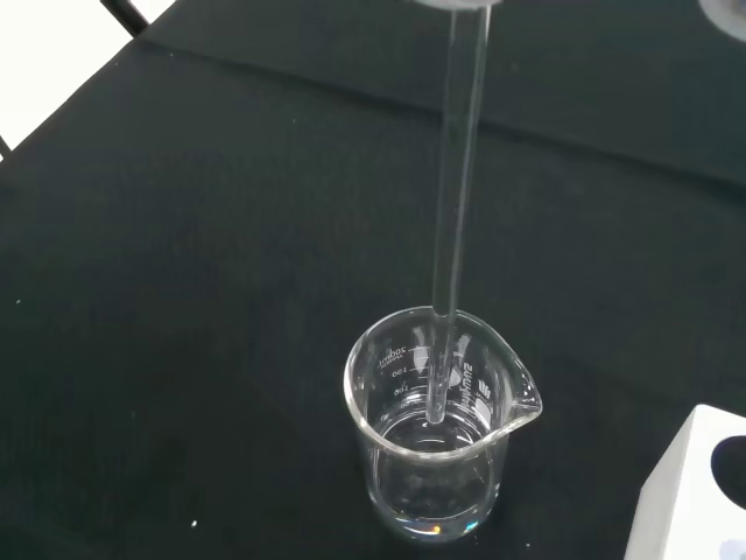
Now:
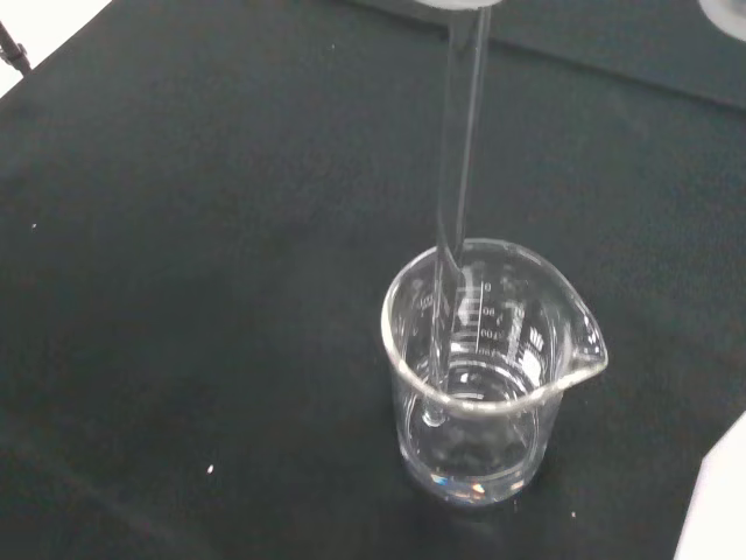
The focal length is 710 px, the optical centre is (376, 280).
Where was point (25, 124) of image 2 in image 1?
[10, 205]
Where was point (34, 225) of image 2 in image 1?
[23, 301]
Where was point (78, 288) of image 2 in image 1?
[66, 359]
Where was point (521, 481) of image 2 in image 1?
[479, 517]
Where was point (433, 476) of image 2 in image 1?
[398, 519]
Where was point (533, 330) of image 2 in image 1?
[480, 382]
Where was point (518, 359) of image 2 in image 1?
[470, 407]
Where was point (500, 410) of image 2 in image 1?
[453, 457]
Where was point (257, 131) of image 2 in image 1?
[229, 203]
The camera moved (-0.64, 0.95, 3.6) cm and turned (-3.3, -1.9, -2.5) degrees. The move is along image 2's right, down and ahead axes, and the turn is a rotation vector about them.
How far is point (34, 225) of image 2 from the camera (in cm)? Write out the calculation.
Match in image 1: (23, 301)
Lens distortion: small
Corrected for the turn = (23, 301) rotated by (3.3, 1.9, 2.5) degrees = (52, 245)
Disparity in y = 245 − 225 = 20 px
Pixels from centre = 245 − 280 = -35 px
Depth = (focal length × move down − pixels from centre × move ahead) / disparity = (710 × 0.95 − (-35) × 3.6) / 20 = (674.5 − (-126)) / 20 = 800.5 / 20 = 40.0 cm
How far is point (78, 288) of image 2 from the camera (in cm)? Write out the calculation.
Match in image 1: (66, 359)
Lens distortion: small
Corrected for the turn = (66, 359) rotated by (3.3, 1.9, 2.5) degrees = (93, 304)
Disparity in y = 304 − 288 = 16 px
Pixels from centre = 304 − 280 = 24 px
Depth = (focal length × move down − pixels from centre × move ahead) / disparity = (710 × 0.95 − 24 × 3.6) / 16 = (674.5 − 86.4) / 16 = 588.1 / 16 = 36.8 cm
